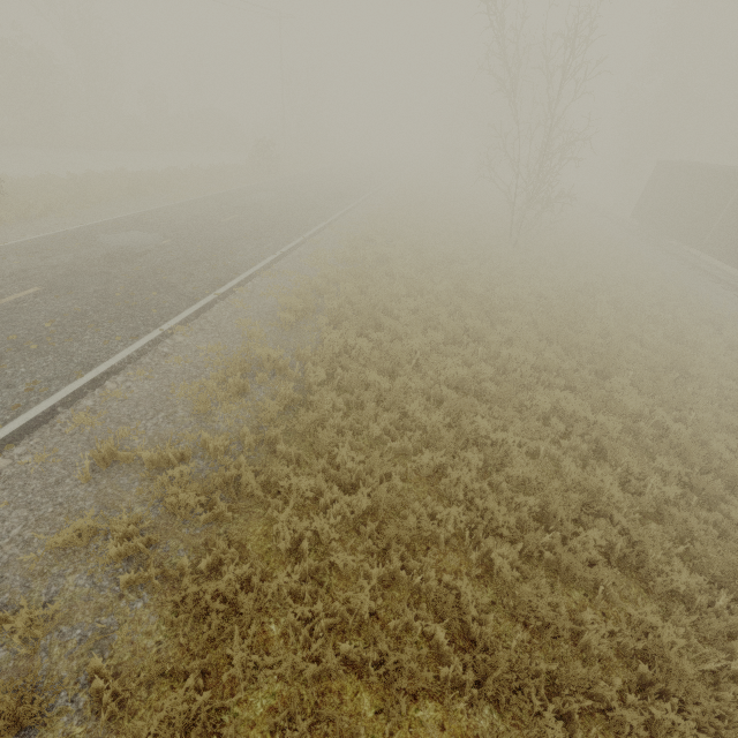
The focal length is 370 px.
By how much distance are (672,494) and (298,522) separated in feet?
21.3

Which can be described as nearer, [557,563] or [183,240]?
[557,563]

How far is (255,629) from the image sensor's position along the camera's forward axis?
4414 millimetres

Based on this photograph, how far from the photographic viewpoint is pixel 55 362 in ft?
23.8

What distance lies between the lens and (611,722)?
406 centimetres

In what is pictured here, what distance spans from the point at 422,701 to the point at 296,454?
3.80m

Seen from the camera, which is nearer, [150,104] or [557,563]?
[557,563]

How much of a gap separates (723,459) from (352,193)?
86.1ft

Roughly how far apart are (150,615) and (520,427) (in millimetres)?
6948

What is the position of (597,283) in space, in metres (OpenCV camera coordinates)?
(10.80, -4.05, 17.41)

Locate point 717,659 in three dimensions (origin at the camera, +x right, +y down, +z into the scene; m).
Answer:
(4.46, 3.71, 4.72)

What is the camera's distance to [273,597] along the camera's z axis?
14.9 ft

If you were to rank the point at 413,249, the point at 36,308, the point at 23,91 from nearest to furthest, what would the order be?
the point at 36,308 → the point at 413,249 → the point at 23,91

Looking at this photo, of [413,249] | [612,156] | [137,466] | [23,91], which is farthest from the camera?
[612,156]

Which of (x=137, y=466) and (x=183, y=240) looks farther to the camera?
(x=183, y=240)

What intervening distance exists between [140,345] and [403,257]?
1205 centimetres

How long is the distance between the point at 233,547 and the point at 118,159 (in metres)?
35.0

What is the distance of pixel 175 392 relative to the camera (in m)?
7.33

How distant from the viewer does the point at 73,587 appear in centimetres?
434

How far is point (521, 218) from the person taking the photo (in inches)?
780

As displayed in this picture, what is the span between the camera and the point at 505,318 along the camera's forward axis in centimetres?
1219

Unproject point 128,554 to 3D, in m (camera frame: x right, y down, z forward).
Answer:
(-3.06, 2.35, 4.70)

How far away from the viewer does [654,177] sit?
2522cm
